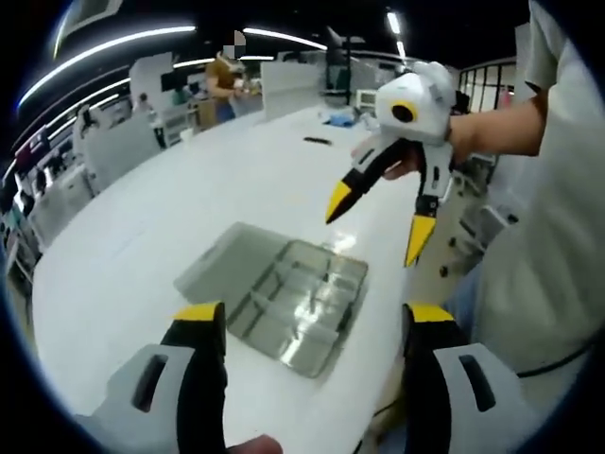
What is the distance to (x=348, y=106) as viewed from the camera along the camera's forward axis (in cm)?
155.9

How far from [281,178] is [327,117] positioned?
80.6cm

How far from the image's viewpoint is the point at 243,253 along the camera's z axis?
12.24 inches

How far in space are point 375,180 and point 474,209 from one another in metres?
1.259

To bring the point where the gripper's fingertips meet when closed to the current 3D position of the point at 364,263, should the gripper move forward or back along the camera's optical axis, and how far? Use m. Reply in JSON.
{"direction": "forward", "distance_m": 0.132}

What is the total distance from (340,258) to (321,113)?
1.216 meters

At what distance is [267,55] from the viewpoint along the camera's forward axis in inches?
140.55

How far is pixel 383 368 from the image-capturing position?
187mm

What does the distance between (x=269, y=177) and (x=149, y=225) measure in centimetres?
34.9

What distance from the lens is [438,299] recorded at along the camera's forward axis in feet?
3.265

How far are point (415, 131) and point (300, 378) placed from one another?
0.987ft

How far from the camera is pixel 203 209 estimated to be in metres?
0.423

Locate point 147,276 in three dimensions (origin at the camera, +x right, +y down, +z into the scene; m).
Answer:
(-0.307, 0.106, 0.273)

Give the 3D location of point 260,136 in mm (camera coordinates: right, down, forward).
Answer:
(-229, -376, 833)

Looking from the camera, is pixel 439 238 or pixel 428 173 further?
pixel 439 238

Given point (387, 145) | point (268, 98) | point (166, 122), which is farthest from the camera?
point (166, 122)

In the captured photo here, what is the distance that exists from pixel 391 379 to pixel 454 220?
1873mm

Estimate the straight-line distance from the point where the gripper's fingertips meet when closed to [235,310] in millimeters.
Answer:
131

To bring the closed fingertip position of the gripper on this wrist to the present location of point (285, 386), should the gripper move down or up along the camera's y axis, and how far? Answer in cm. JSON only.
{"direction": "down", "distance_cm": 14.4}

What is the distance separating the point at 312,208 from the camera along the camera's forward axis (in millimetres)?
424

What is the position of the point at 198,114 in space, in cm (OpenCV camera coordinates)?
(-223.4, -209.0, 314.1)

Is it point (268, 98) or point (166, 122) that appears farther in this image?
point (166, 122)

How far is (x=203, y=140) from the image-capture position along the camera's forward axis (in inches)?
34.24

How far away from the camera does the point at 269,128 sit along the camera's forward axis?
941 mm

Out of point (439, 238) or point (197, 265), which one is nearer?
point (197, 265)

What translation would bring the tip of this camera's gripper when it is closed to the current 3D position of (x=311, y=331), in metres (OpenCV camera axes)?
(0.003, 0.080, 0.086)

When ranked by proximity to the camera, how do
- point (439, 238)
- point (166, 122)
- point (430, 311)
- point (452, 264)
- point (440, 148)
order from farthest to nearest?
point (166, 122) > point (439, 238) > point (452, 264) > point (440, 148) > point (430, 311)
